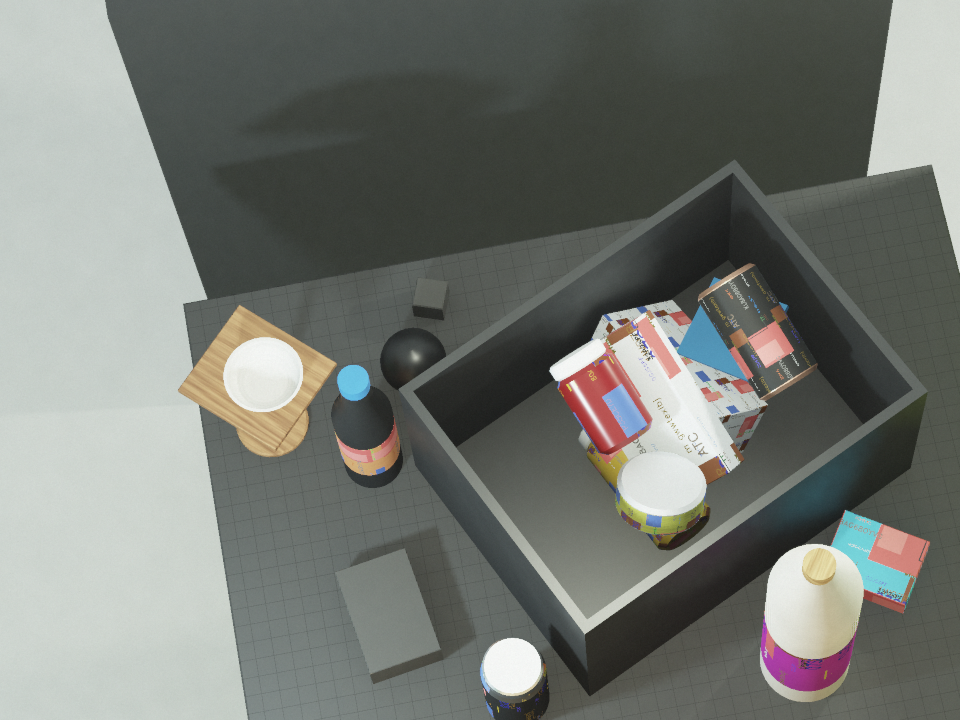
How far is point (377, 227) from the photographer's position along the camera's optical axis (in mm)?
3695

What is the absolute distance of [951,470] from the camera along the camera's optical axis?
3.151 metres

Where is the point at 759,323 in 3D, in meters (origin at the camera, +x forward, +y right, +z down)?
(3.021, 0.269, -0.035)

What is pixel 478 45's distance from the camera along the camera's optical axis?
10.864 feet

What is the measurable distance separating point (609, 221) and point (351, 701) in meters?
0.911

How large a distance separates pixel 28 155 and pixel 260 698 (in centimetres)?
138.5

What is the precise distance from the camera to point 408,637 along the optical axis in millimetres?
3079

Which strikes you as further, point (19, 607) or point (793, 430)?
point (19, 607)

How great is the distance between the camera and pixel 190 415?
4129 mm

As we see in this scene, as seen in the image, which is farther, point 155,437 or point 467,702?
point 155,437

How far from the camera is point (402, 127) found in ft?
11.353

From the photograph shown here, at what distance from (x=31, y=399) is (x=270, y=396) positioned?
1.149m

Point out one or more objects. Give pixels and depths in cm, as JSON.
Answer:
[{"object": "can", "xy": [757, 331], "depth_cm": 302.0}, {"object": "bottle", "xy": [365, 430], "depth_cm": 303.5}]

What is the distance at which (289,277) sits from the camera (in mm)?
3785

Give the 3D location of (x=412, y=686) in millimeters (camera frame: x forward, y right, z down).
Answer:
(3100, -67, 323)

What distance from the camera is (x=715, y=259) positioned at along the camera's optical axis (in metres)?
3.217

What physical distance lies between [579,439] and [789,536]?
9.24 inches
